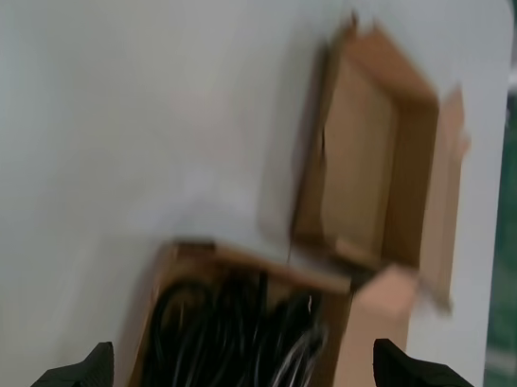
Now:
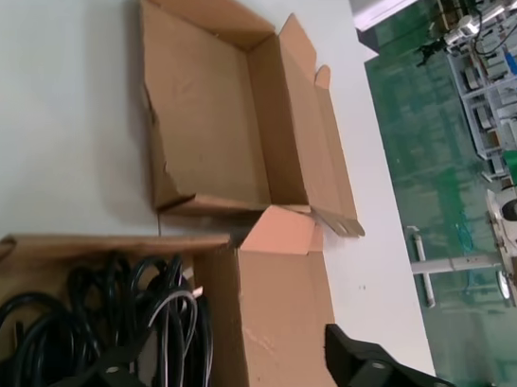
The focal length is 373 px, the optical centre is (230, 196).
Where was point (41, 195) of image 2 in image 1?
[217, 201]
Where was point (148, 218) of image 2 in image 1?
[284, 241]
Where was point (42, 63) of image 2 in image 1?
[245, 90]
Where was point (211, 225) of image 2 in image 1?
[330, 261]
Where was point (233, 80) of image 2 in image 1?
[382, 133]
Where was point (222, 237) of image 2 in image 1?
[345, 282]
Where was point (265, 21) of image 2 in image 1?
[432, 89]
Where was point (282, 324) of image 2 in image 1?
[364, 371]
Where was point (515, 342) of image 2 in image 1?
out of view
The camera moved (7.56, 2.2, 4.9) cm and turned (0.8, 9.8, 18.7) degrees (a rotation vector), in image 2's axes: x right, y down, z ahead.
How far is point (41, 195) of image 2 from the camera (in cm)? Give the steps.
In image 1: (217, 201)
Lens distortion: small
Corrected for the turn = (217, 201) rotated by (-0.8, -9.8, -18.7) degrees = (156, 221)
Parallax in x = 156 − 41 = 115 px
Pixels from centre = 156 − 230 = -74 px
Depth = (focal length × move right − pixels from centre × move ahead) ÷ parallax = (373 × 7.56 − (-74) × 4.9) ÷ 115 = (2819.88 − (-362.6)) ÷ 115 = 3182.48 ÷ 115 = 27.7 cm
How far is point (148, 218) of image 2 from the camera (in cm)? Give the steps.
In image 1: (284, 241)
Lens distortion: small
Corrected for the turn = (284, 241) rotated by (-0.8, -9.8, -18.7) degrees = (233, 236)
Parallax in x = 233 − 148 = 85 px
Pixels from centre = 233 − 230 = 3 px
Depth = (focal length × move right − pixels from centre × move ahead) ÷ parallax = (373 × 7.56 − 3 × 4.9) ÷ 85 = (2819.88 − 14.7) ÷ 85 = 2805.18 ÷ 85 = 33.0 cm
